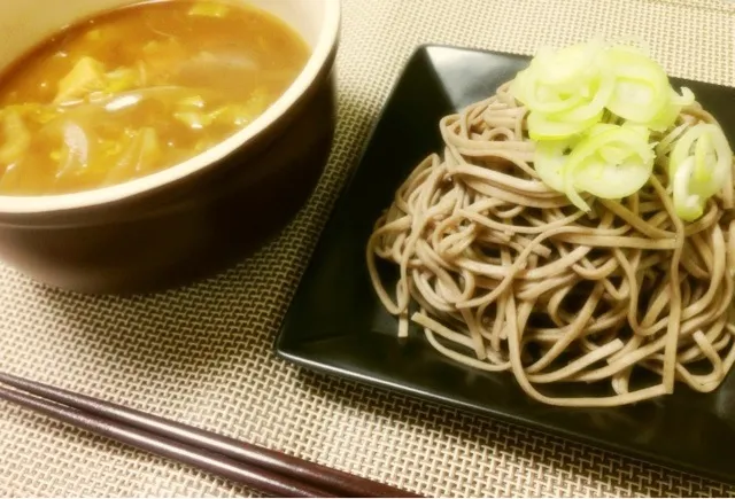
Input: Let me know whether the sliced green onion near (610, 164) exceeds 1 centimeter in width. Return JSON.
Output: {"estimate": true}
